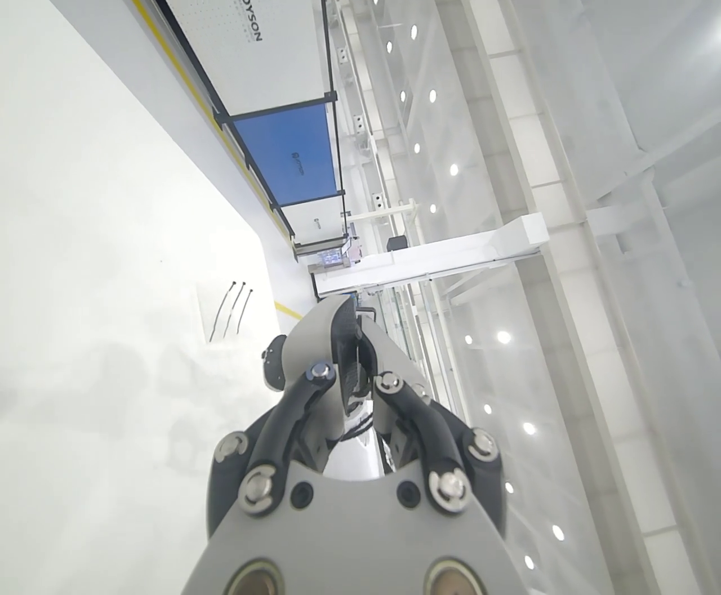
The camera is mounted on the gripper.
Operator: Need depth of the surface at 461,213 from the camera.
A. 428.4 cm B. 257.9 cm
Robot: A
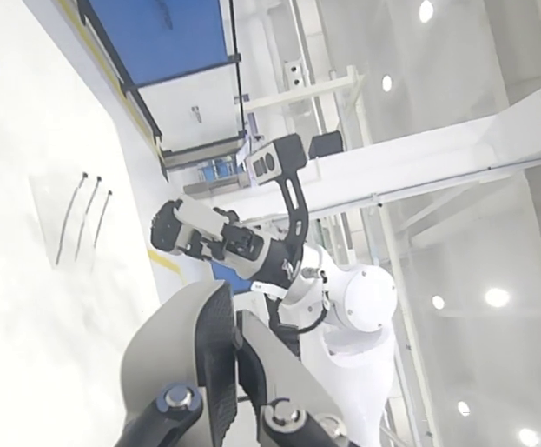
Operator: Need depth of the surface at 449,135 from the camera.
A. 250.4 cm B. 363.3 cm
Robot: B
